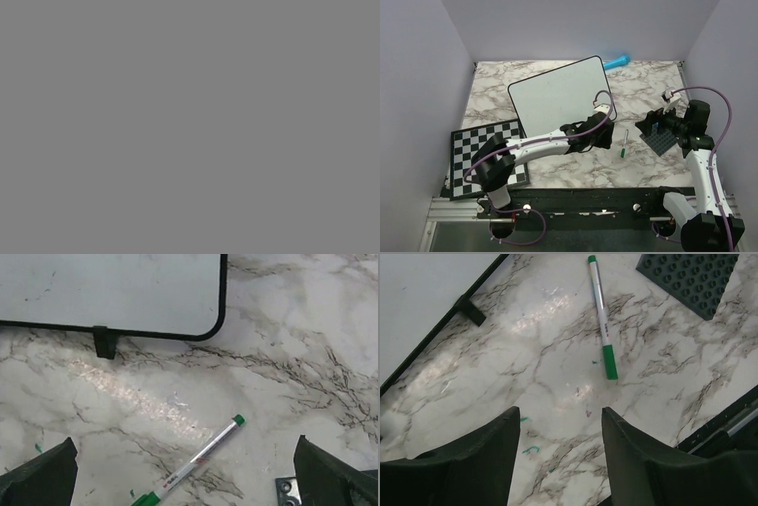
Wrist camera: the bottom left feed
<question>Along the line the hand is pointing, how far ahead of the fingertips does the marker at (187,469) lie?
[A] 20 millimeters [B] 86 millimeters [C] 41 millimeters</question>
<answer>B</answer>
